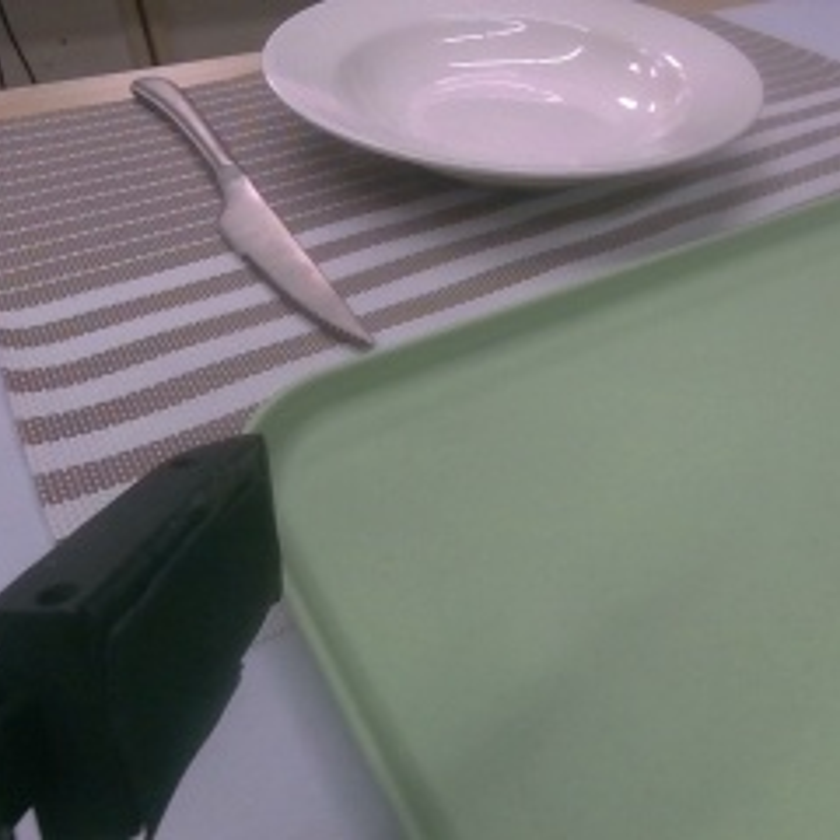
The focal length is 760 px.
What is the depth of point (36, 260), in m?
0.258
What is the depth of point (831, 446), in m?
0.216
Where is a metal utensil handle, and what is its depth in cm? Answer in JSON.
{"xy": [162, 96], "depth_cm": 34.4}
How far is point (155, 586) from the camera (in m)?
0.066
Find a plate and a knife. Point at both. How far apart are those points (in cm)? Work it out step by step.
Plate: pixel (505, 92), depth ≈ 36.6 cm
Knife: pixel (253, 232), depth ≈ 27.3 cm
Offset across the image ≈ 12.7 cm
Depth offset = 36.6 − 27.3 = 9.3 cm
Straight-line distance = √(offset across the image² + depth offset²) = √(12.7² + 9.3²) = 15.7 cm
